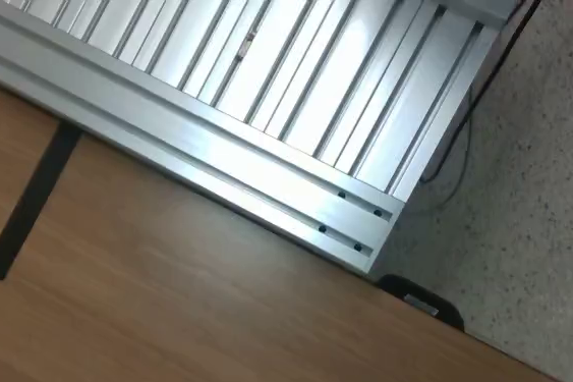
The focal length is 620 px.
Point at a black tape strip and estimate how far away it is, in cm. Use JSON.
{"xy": [54, 160], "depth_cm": 56.0}
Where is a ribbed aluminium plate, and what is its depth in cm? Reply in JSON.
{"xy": [306, 111], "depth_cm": 49.1}
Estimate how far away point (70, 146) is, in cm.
55.9
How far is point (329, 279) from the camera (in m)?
0.518
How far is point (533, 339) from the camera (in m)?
1.200
